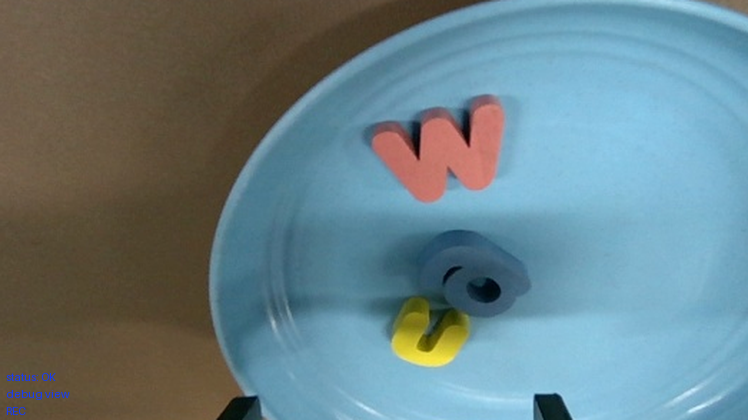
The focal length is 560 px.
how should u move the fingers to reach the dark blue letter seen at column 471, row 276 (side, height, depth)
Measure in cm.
right: 2.2 cm; up: 3.8 cm; forward: 1.2 cm

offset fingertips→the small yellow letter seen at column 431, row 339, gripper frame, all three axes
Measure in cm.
right: 1.0 cm; up: 1.2 cm; forward: 2.9 cm

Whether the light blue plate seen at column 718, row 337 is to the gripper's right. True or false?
true

